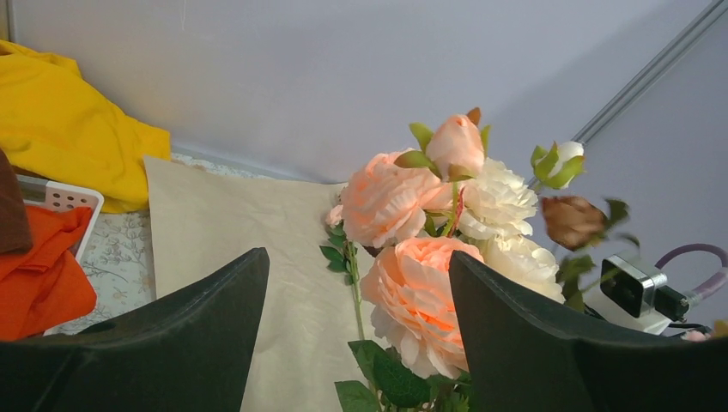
The spot at pixel (18, 329) appears at a camera distance of 343 millimetres.
From the lens, the spot at pixel (437, 306) is about 172 millimetres away.
A straight line from the spot at pixel (422, 196) to the spot at pixel (398, 368) would be 109 millimetres long.
Between the spot at pixel (422, 196) and the spot at pixel (398, 368), the one more in the foreground is the spot at pixel (422, 196).
